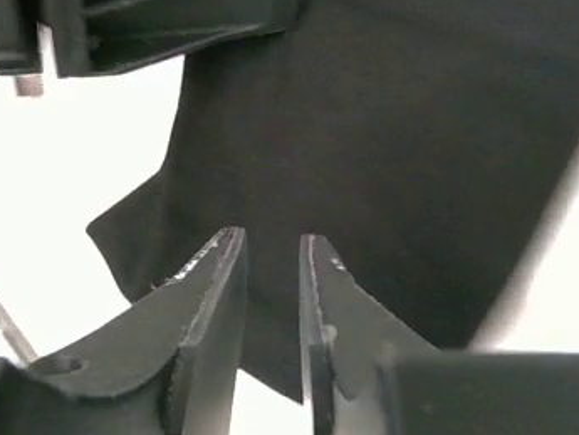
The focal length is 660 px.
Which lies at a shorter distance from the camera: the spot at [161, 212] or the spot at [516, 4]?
spot at [516, 4]
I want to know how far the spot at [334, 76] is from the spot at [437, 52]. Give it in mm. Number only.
41
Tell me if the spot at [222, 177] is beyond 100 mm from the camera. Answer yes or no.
yes
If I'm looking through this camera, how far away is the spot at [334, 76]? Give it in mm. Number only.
246
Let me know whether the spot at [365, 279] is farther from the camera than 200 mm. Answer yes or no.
yes
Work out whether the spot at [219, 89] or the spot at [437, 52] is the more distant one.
spot at [219, 89]
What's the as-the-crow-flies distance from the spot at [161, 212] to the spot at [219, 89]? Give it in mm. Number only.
67
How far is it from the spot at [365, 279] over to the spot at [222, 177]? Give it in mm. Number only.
76
